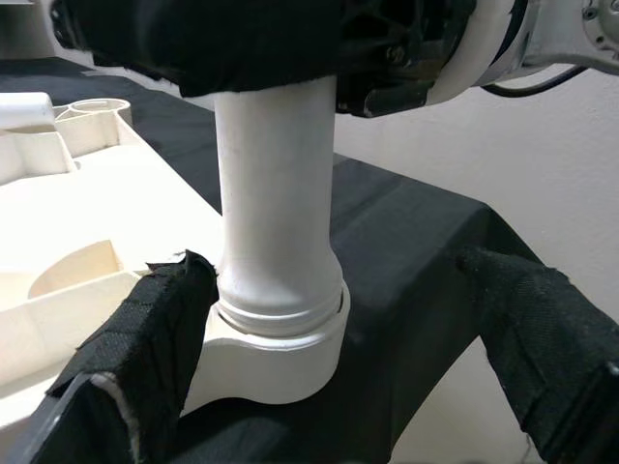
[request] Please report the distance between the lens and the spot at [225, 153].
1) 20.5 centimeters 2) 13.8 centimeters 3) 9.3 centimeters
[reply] 2
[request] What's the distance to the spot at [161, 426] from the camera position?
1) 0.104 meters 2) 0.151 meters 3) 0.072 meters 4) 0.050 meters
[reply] 3
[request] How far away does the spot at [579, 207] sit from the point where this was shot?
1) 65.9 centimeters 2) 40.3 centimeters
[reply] 2
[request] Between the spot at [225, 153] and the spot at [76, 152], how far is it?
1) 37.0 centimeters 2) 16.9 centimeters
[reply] 1
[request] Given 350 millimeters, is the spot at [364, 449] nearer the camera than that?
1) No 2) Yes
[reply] 2
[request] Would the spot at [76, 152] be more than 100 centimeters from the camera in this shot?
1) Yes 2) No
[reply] 2
